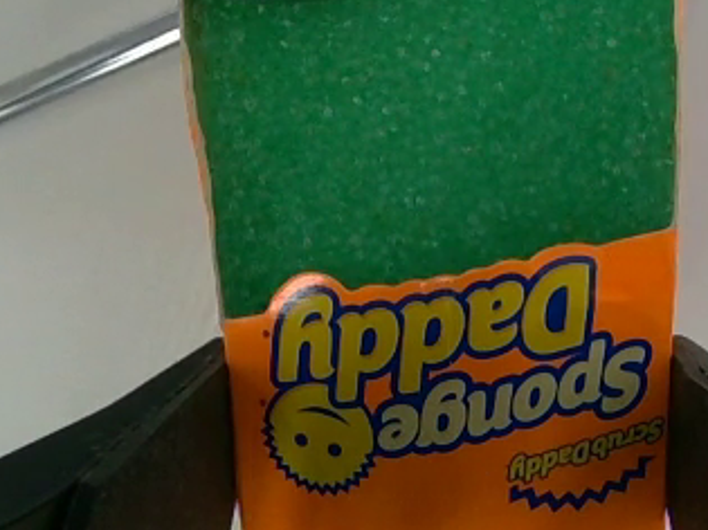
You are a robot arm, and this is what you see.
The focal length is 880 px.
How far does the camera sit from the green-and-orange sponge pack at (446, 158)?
Roughly 12.4 cm
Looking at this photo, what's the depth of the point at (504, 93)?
Roughly 12.2 cm
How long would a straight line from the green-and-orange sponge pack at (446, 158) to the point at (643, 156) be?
Roughly 2.8 cm
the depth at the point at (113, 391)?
Roughly 24.4 cm
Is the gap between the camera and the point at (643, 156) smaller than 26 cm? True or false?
True
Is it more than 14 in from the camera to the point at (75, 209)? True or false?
False
